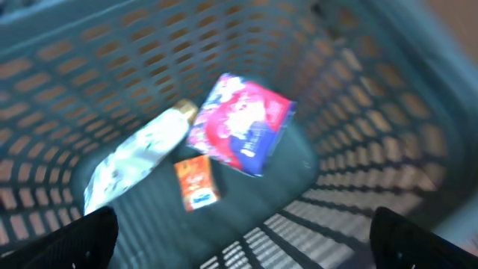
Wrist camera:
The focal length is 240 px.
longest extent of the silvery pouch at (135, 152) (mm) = 207
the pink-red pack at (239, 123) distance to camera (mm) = 353
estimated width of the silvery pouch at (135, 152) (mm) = 58
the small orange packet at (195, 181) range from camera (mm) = 359
